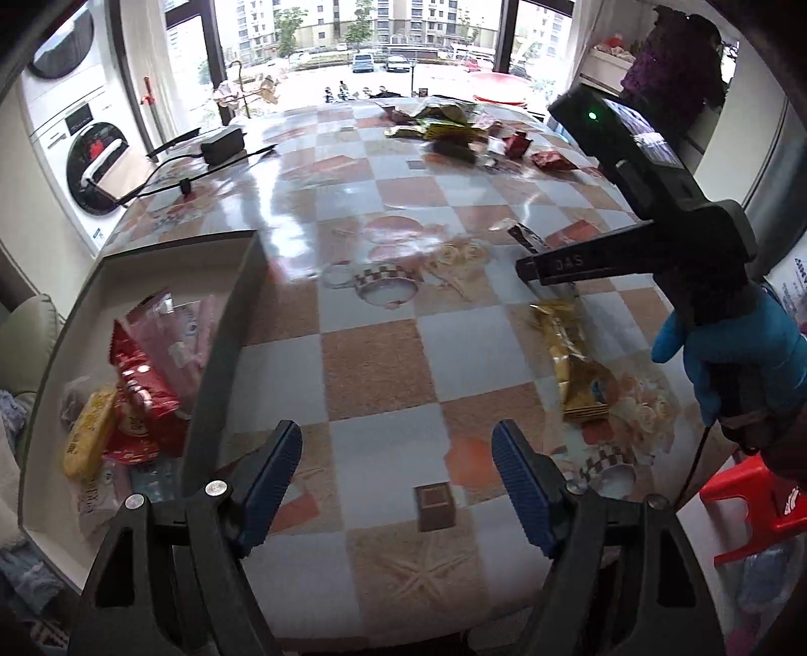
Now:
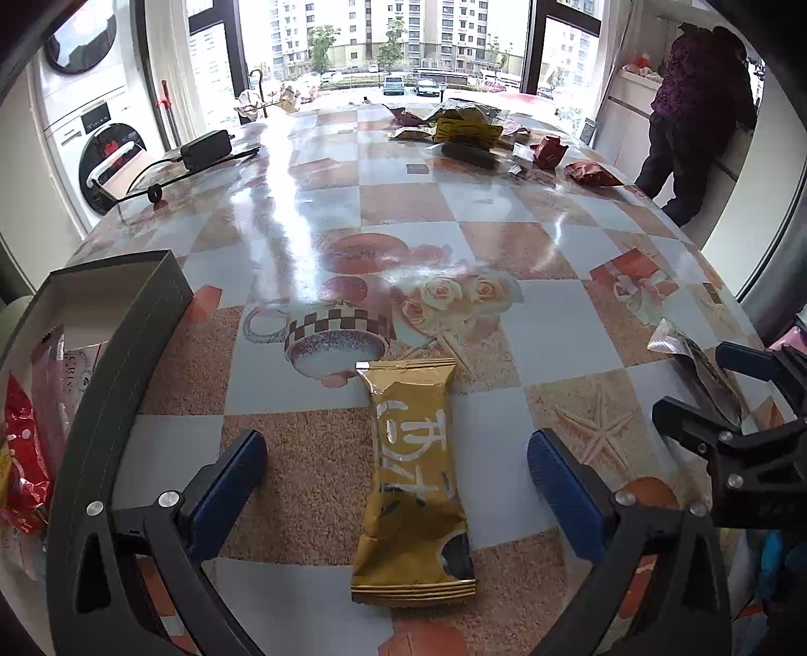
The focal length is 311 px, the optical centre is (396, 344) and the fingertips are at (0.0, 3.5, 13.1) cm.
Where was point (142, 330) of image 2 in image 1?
[246, 286]
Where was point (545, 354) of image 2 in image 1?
[515, 288]
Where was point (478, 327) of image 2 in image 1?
[472, 273]
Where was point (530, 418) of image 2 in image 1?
[508, 322]
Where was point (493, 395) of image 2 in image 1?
[485, 310]
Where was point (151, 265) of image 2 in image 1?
[243, 240]
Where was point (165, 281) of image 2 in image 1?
[255, 253]
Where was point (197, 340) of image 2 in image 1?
[284, 292]
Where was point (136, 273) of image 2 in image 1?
[230, 246]
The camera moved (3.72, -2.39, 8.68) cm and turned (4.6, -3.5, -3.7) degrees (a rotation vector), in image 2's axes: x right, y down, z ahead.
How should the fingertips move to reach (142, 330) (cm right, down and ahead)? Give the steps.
In image 1: (246, 286)
Lens distortion: too large to triangulate
Depth ≈ 11.6 cm
Right of the camera ≈ -12.6 cm
Down from the camera ≈ -0.7 cm
Offset = (right, down, depth) - fingertips = (-12.6, -0.7, 11.6) - (0.0, 3.5, 13.1) = (-12.6, -4.2, -1.5) cm
Between the fingers? no
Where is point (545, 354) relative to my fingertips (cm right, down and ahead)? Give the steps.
In image 1: (515, 288)
Lens distortion: too large to triangulate
Depth ≈ 13.4 cm
Right of the camera ≈ 7.0 cm
Down from the camera ≈ 0.5 cm
Offset = (right, down, depth) - fingertips = (7.0, 0.5, 13.4) - (0.0, 3.5, 13.1) = (7.0, -3.0, 0.3) cm
Between the fingers? no
